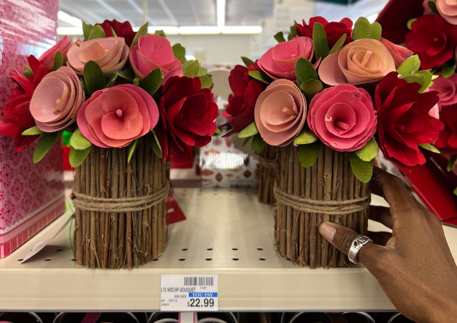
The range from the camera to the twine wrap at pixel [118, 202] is 0.386 metres.
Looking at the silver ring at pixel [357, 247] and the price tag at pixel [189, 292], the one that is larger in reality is the price tag.
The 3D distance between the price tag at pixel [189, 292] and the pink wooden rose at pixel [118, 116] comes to 0.164 metres.
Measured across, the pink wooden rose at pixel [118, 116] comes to 0.065 metres.
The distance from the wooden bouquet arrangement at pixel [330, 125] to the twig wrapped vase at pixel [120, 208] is 0.191 metres.
